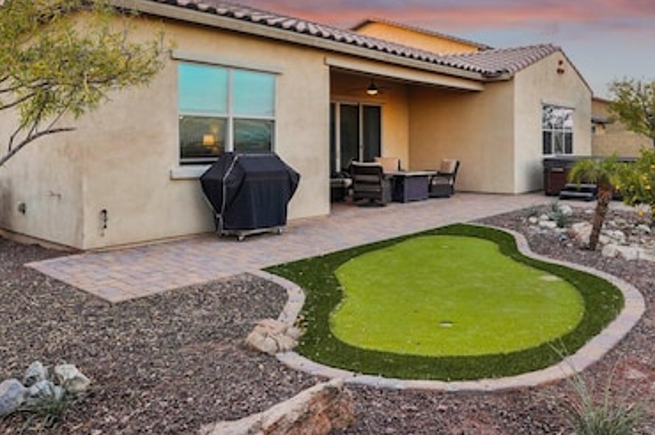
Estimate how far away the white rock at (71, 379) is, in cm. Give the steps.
Endpoints: (55, 364), (86, 393)
True span ≈ 26.1 cm
Apparent span = √((86 - 55)² + (393 - 364)²) = 42 px
Focal length ≈ 530 px
Depth = focal length · true span / apparent span = 530 · 26.1 / 42 = 329.4 cm
